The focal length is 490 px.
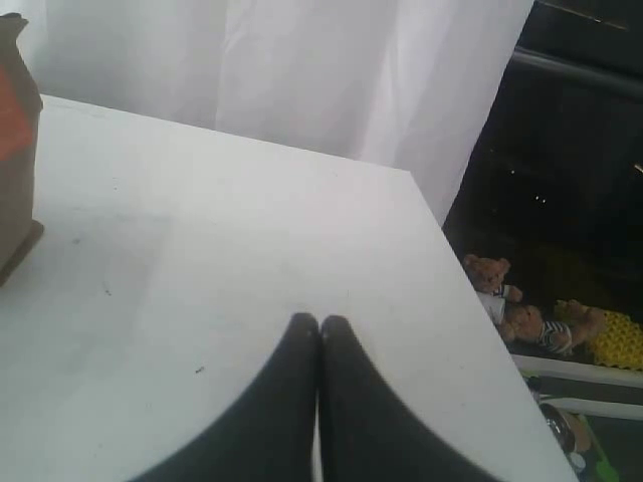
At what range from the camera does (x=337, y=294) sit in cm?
45.2

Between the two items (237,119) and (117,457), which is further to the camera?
(237,119)

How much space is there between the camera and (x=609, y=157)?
186.4 cm

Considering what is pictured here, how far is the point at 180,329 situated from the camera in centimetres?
36.9

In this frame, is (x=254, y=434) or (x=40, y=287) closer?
(x=254, y=434)

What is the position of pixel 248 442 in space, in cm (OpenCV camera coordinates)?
(-1.0, 3.0, 6.7)

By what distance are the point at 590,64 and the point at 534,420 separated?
1.269m

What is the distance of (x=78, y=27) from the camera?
70.0 centimetres

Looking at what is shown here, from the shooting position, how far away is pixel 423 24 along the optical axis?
2.376ft

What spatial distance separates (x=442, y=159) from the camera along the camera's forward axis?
850mm

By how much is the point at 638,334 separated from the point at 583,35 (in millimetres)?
1024

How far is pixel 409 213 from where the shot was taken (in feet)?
2.114

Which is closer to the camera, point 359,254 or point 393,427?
point 393,427

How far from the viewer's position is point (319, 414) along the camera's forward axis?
0.100m

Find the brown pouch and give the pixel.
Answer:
[12, 171]

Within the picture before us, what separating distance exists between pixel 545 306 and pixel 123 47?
5.198 ft

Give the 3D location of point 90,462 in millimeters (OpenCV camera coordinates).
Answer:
(-124, 131, 270)

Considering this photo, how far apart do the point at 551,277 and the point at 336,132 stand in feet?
4.904
